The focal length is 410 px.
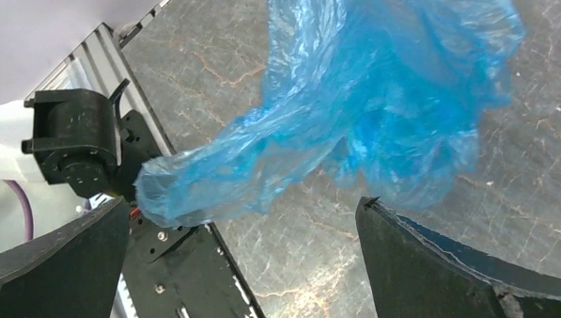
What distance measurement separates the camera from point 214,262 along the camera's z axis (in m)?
0.392

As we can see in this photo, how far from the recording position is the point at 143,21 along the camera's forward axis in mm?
615

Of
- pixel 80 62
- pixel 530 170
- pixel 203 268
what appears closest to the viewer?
pixel 530 170

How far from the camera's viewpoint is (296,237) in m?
0.370

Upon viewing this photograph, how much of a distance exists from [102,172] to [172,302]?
0.144 meters

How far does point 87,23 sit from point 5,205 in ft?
0.998

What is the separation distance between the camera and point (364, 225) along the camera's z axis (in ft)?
0.473

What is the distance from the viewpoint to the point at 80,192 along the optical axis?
37.3cm

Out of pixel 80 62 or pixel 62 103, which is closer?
pixel 62 103

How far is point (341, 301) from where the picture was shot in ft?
1.099

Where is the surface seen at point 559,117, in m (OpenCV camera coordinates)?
(0.208, -0.031, 0.321)

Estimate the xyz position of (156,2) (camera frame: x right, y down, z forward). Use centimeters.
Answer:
(-20.3, -25.6, 64.9)

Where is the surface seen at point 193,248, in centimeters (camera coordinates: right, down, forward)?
(-8.9, 9.1, 40.7)

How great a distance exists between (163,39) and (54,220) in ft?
0.932

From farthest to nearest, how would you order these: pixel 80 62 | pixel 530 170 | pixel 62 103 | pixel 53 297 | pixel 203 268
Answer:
pixel 80 62
pixel 203 268
pixel 62 103
pixel 530 170
pixel 53 297

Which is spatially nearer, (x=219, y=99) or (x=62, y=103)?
(x=62, y=103)

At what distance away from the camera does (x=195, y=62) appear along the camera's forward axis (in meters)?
0.505

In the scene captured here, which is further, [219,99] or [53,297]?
[219,99]

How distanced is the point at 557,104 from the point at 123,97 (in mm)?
476

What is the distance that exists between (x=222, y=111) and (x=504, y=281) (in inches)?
15.93

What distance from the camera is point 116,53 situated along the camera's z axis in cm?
58.1

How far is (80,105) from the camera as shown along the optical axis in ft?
1.158

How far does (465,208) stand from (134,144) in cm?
35.9
